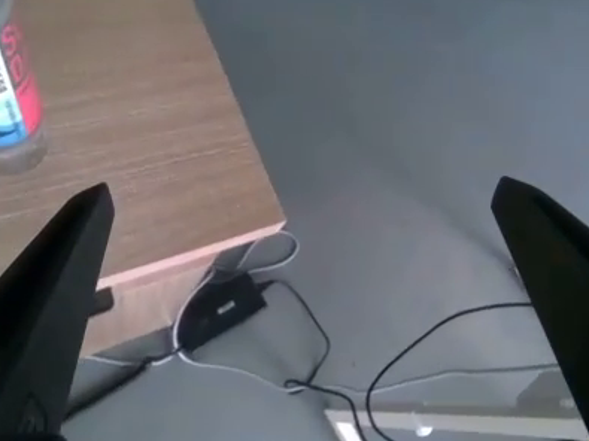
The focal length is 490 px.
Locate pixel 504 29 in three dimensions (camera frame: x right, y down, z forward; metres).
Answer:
(0.789, -0.722, 1.879)

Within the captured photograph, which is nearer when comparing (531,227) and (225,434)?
(531,227)

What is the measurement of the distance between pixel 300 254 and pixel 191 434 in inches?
20.08

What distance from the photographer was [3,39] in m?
0.23

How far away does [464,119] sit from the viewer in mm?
1660

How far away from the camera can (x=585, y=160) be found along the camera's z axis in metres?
1.80

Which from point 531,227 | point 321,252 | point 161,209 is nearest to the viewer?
point 531,227

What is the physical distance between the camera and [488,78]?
1765mm

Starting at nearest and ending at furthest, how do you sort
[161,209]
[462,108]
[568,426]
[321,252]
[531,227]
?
[531,227]
[161,209]
[568,426]
[321,252]
[462,108]

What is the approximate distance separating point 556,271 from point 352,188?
1.33 meters

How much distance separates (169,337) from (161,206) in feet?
2.50

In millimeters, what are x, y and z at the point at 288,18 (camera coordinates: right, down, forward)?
(-19, -642, 1546)

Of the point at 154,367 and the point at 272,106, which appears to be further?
the point at 272,106

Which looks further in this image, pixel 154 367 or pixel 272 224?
pixel 154 367

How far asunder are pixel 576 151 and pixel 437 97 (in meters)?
0.57

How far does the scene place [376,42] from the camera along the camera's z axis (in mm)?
1635

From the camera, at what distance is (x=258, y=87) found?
142.6 cm

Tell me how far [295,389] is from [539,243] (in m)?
1.10

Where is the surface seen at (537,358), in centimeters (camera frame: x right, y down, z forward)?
(69.8, 39.7, 144.2)

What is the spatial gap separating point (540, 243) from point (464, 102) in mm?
1714

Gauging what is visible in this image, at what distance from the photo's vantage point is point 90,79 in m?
0.39

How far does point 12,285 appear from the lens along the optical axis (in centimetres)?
8.1

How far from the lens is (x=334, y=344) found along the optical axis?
4.049 ft
